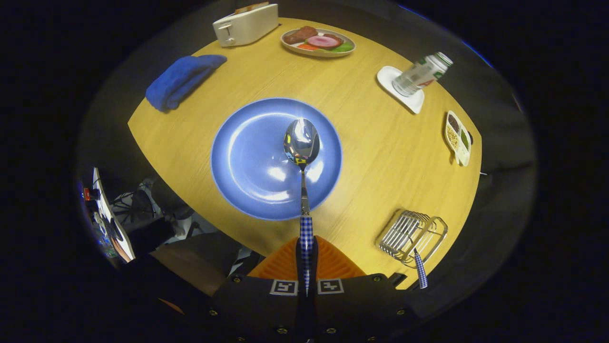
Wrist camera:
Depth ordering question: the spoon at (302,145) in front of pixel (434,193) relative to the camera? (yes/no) yes
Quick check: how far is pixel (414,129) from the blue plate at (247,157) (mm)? about 352 mm
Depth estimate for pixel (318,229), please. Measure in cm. about 24.6 cm
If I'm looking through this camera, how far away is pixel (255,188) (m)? about 0.232 m
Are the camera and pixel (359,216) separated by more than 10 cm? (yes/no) yes
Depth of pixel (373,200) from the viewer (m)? about 0.258 m
